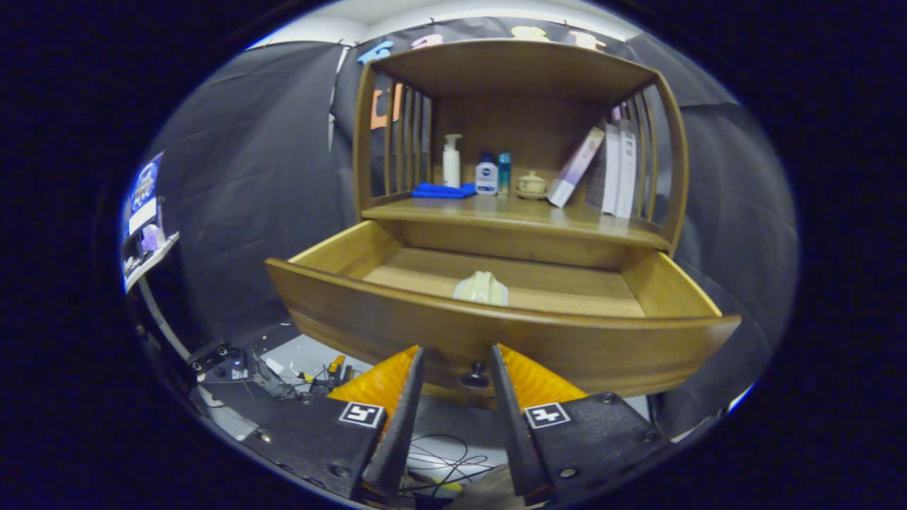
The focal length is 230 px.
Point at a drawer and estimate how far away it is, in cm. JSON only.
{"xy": [397, 322], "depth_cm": 16.8}
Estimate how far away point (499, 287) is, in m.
0.325
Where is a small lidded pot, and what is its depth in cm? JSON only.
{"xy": [531, 184], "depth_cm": 52.1}
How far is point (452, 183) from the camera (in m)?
0.576
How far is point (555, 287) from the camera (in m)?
0.354
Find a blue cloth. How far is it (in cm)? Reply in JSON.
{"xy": [444, 190], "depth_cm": 53.1}
